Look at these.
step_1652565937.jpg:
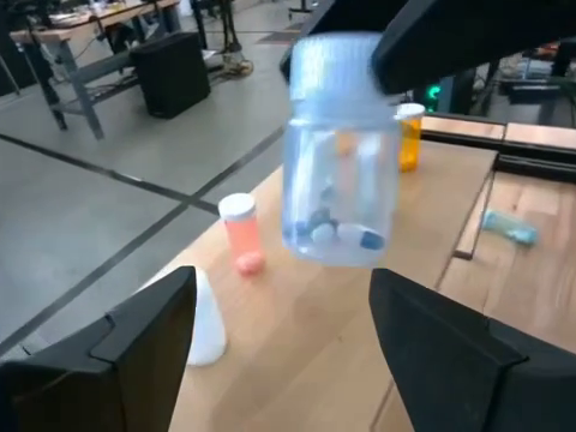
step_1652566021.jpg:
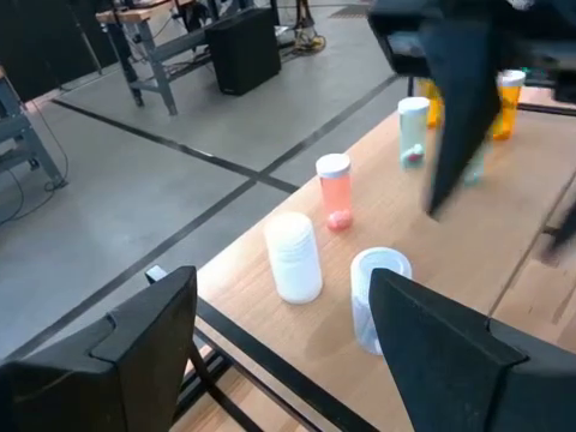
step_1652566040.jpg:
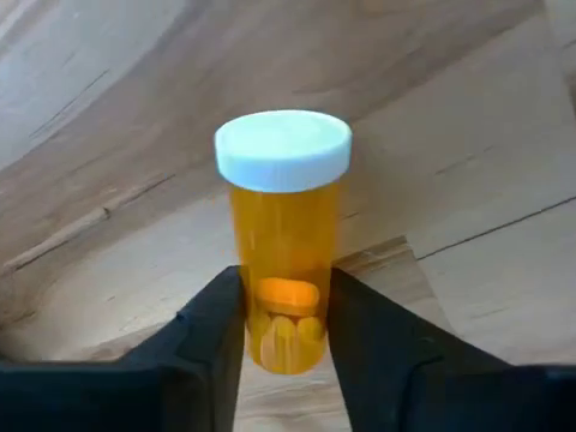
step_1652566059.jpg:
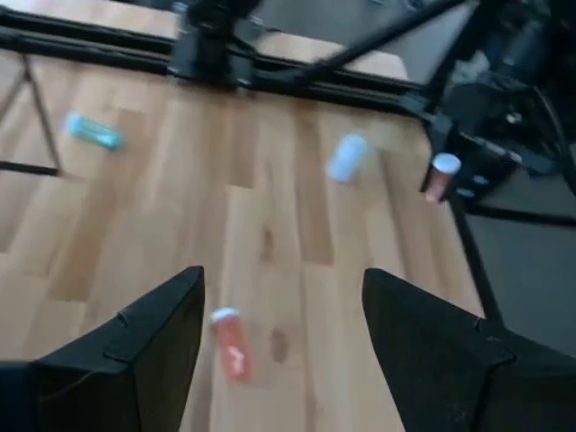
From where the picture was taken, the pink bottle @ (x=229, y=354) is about 0.4 metres away.
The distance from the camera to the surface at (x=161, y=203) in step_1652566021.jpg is 2.3 metres.
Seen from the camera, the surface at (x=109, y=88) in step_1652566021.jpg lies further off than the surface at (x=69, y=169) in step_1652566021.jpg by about 1.5 metres.
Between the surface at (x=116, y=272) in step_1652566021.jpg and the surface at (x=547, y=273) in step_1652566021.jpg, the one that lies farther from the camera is the surface at (x=116, y=272) in step_1652566021.jpg.
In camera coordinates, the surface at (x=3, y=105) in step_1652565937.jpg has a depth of 4.2 metres.
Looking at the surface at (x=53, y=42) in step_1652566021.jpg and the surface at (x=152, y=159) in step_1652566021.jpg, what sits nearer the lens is the surface at (x=152, y=159) in step_1652566021.jpg.
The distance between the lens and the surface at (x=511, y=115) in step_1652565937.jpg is 2.3 metres.
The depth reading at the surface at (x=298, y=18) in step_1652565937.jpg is 5.7 metres.
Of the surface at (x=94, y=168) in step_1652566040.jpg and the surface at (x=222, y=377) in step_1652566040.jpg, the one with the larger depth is the surface at (x=94, y=168) in step_1652566040.jpg.
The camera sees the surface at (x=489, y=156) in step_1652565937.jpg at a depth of 0.4 metres.
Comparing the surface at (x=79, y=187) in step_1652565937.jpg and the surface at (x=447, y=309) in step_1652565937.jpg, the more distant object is the surface at (x=79, y=187) in step_1652565937.jpg.
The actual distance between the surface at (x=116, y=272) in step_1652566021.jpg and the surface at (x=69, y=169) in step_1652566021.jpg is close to 1.5 metres.
